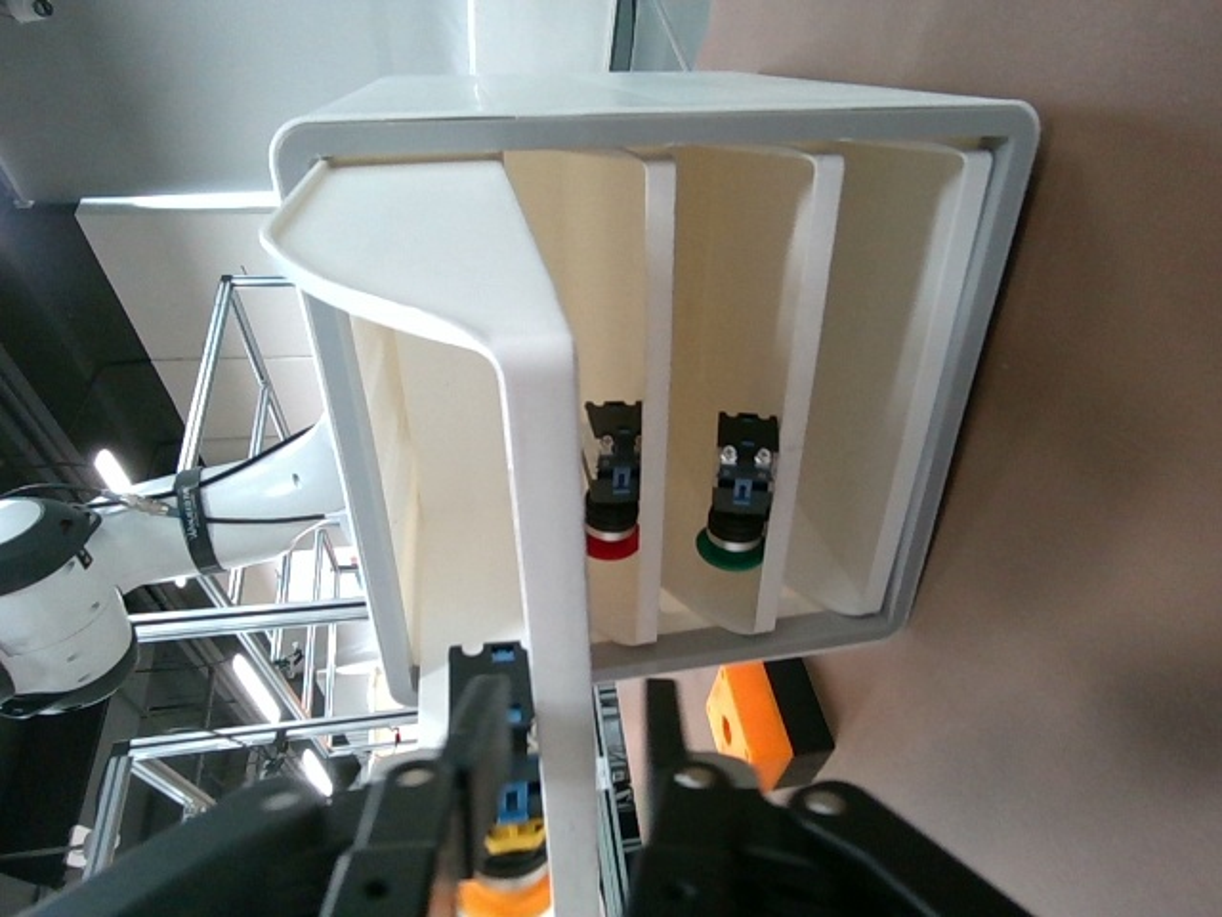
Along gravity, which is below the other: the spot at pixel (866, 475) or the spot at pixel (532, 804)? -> The spot at pixel (866, 475).
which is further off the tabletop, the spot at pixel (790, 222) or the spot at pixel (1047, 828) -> The spot at pixel (790, 222).
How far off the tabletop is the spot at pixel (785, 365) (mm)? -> 94 millimetres.
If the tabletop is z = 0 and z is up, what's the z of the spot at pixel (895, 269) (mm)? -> 44 millimetres.
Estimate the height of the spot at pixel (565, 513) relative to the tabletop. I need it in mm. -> 220 millimetres.
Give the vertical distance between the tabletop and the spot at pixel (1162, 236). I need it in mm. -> 0 millimetres.
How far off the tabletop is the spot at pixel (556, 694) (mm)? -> 222 millimetres.
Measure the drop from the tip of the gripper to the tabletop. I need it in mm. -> 219 millimetres.
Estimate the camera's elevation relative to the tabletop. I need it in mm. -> 236 millimetres.
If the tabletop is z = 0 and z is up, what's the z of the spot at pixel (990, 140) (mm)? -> 21 millimetres.
